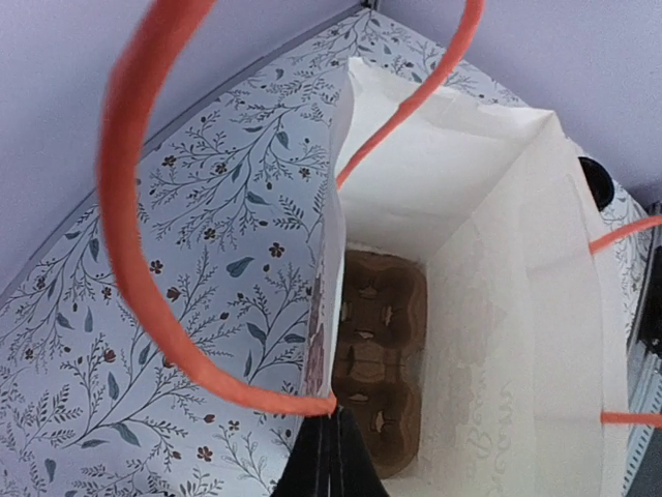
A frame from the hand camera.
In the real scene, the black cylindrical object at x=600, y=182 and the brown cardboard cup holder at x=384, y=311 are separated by 409 mm, point to point.
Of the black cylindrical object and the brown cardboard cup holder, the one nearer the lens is the brown cardboard cup holder.
